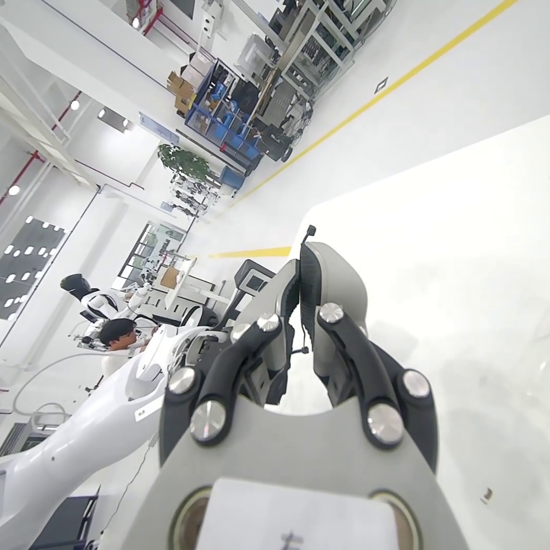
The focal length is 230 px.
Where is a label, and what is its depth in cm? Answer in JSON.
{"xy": [248, 514], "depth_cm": 4.3}
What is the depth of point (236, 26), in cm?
391.9
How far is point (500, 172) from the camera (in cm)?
27.9
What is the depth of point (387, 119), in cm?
184.6
